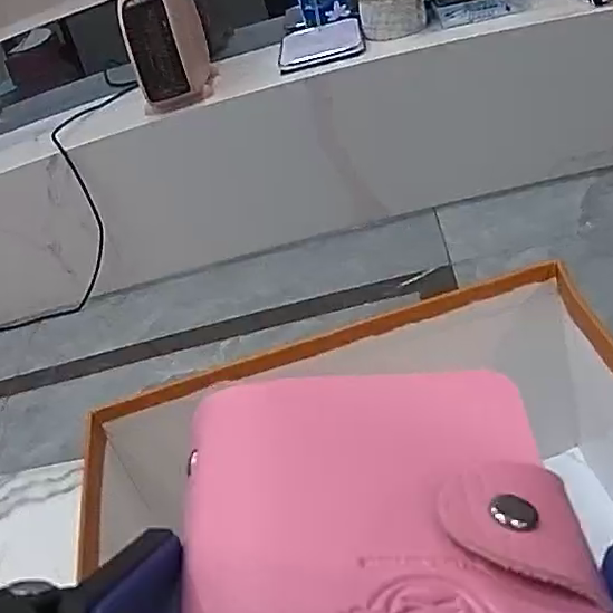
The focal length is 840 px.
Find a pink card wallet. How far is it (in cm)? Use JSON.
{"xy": [399, 583], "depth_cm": 12.7}
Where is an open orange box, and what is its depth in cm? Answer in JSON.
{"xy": [99, 471], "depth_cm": 32.1}
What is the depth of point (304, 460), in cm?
14.8
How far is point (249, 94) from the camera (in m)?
1.331
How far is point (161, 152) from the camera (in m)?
1.373
